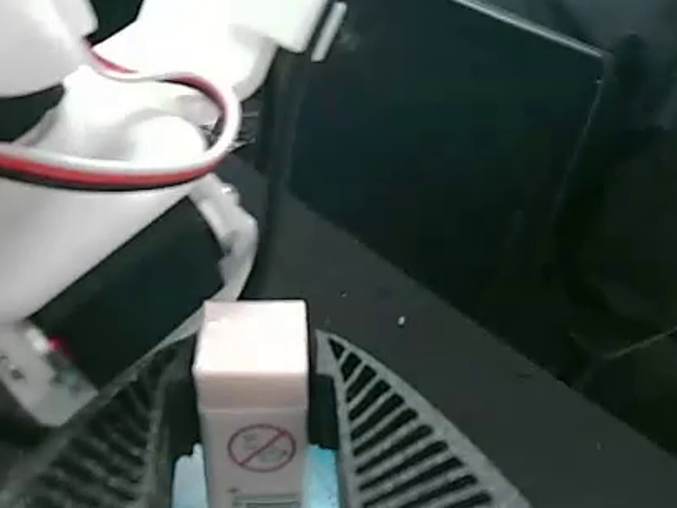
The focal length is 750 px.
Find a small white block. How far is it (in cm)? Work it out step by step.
Pixel: (248, 503)
Edges: (205, 462), (306, 462)
Size in pixels = 306 - 205 = 101 px
Actual size ≈ 1.7 cm
Depth = focal length * actual size / size in pixels = 750 * 1.7 / 101 = 12.6 cm
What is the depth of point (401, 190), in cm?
69.4
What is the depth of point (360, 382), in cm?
11.5
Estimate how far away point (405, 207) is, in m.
0.70
